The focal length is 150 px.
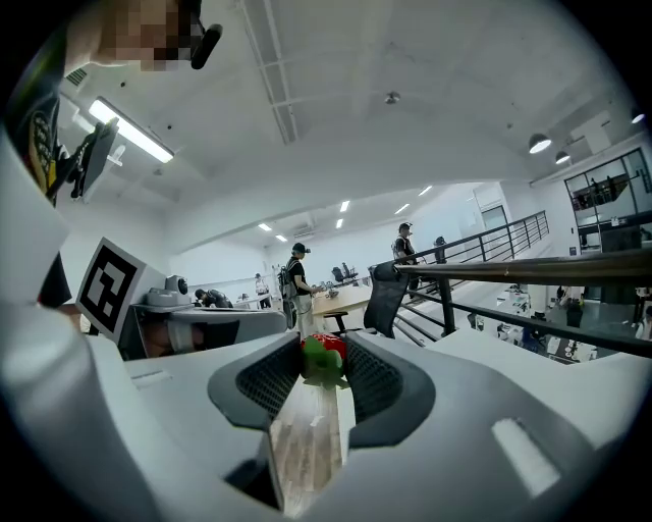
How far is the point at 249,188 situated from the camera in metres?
2.224

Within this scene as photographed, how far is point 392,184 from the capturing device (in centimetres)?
228.0

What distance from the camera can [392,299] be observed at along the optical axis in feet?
3.709

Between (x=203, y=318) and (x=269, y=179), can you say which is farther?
(x=269, y=179)

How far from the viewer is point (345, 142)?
2.180 meters

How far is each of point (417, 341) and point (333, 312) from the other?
0.867m

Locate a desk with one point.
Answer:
(341, 299)

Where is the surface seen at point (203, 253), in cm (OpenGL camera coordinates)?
(-297.6, 13.1, -317.2)

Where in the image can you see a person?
(296, 285)

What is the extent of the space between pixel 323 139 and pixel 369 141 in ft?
2.551

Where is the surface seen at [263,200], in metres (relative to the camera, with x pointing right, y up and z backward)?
(-0.972, 0.922, -2.236)

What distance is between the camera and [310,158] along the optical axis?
2.207 meters

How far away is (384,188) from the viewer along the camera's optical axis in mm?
2283

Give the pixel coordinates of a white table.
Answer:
(489, 357)

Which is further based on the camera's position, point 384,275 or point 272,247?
point 272,247

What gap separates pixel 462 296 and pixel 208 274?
5425 mm

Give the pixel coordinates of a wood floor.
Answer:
(304, 449)

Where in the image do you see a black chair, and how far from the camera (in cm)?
(385,296), 124.1 cm

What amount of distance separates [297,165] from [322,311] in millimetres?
2186

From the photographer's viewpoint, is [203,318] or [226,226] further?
[226,226]

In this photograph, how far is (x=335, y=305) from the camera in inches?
62.64

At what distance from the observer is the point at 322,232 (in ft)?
16.620

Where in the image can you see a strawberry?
(327, 352)
